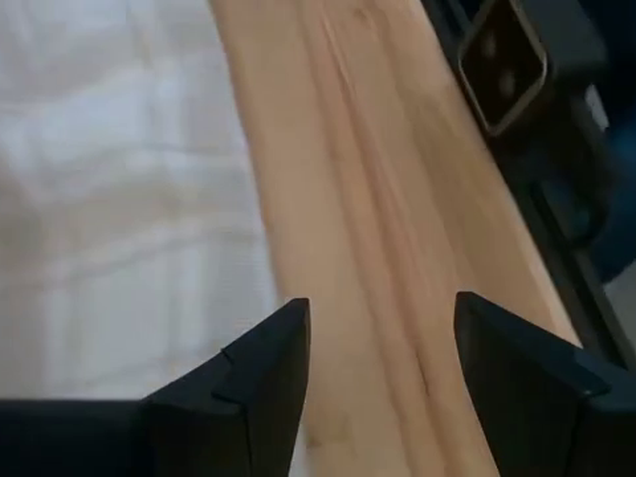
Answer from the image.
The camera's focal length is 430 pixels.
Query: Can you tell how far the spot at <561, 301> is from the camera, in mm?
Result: I'd say 175 mm.
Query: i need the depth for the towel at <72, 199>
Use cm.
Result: Looks like 17.8 cm.
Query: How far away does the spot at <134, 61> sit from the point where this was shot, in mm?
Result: 203 mm from the camera.
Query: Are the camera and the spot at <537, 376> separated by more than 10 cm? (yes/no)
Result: No.
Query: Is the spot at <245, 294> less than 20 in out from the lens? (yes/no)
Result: Yes.
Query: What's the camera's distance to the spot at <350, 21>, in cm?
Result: Roughly 21.9 cm from the viewpoint.
